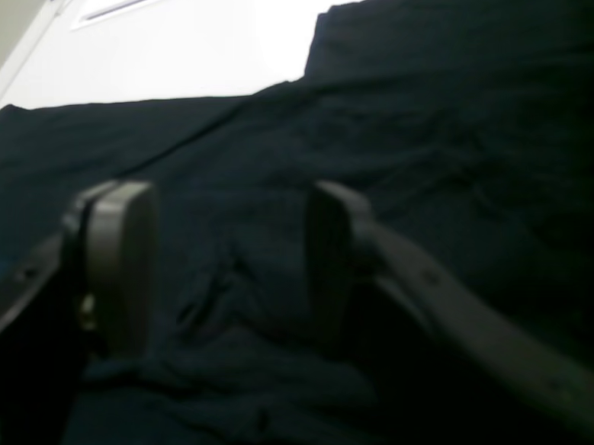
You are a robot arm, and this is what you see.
I want the one farther from the camera, the surface at (x=130, y=433) or the surface at (x=497, y=24).
1. the surface at (x=130, y=433)
2. the surface at (x=497, y=24)
2. the surface at (x=497, y=24)
Is the distance from the camera to the surface at (x=295, y=264) greater than the distance to the surface at (x=293, y=91)?
1. Yes
2. No
2. No
Need depth of the surface at (x=512, y=108) from the camera.
1. 9.3 inches
2. 6.3 inches
3. 4.3 inches
4. 13.7 inches
1. 9.3 inches
Determine whether the surface at (x=488, y=188) is located at a distance greater than 4.7 inches from the camera.
1. Yes
2. No
1. Yes
the camera and the surface at (x=461, y=65) more than 13 inches apart?
1. No
2. Yes
1. No
Any idea how far the surface at (x=488, y=188) is from the surface at (x=461, y=65)?
1. 5.6 inches
2. 3.3 inches
2. 3.3 inches
